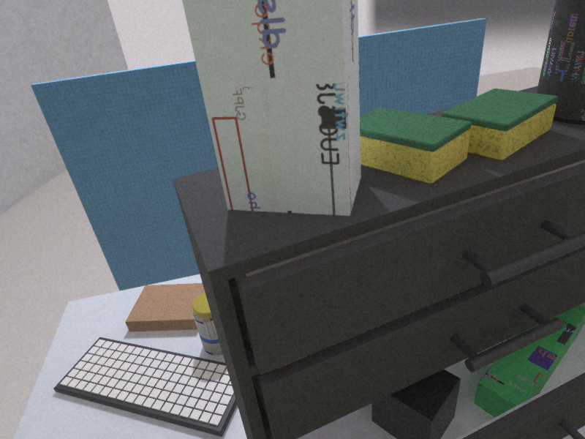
Need the camera-distance difference: the keyboard @ x=154, y=385 minus the box @ x=419, y=407. 35.9 cm
How far does the camera sit from pixel x=283, y=262? 39.9 cm
What's the camera's distance to pixel x=304, y=136? 26.2 cm
Which is at less depth: pixel x=499, y=336 or pixel x=210, y=376? Pixel x=499, y=336
What's farther from the viewpoint: pixel x=148, y=359 or pixel x=403, y=53? Pixel x=403, y=53
